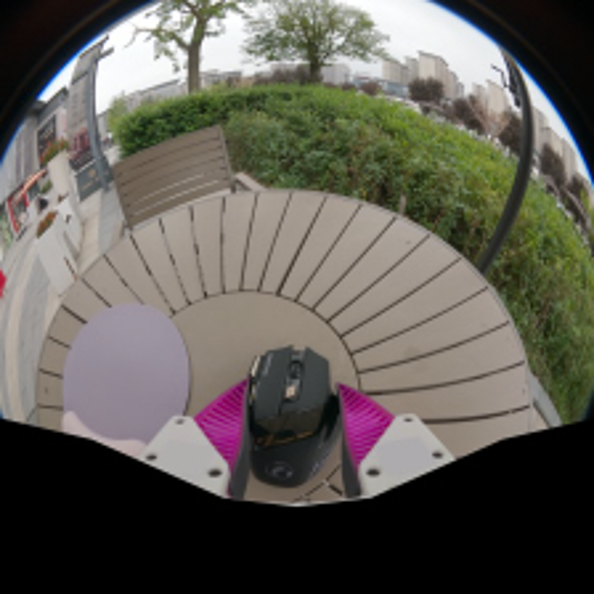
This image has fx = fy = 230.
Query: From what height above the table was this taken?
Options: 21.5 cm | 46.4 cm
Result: 21.5 cm
